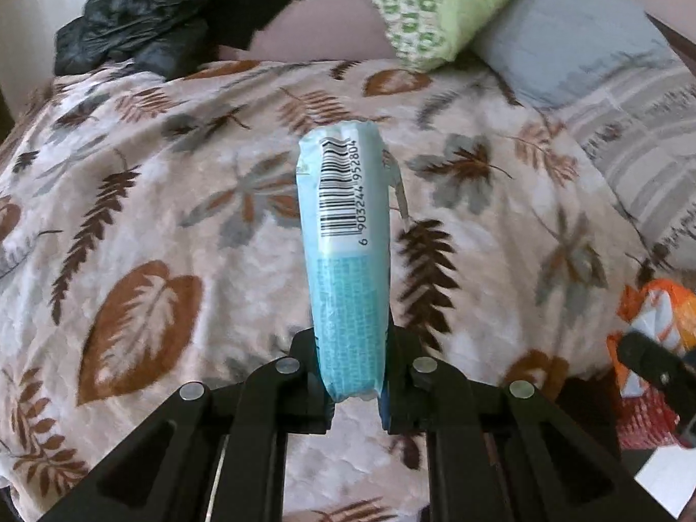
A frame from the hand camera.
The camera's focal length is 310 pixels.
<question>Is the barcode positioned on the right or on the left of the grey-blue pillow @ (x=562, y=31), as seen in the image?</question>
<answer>Left.</answer>
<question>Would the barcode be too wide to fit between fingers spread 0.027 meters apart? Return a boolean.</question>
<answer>False</answer>
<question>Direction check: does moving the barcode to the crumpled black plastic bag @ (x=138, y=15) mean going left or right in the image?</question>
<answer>Left.</answer>
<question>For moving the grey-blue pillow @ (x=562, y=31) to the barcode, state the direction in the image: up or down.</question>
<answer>Down.</answer>
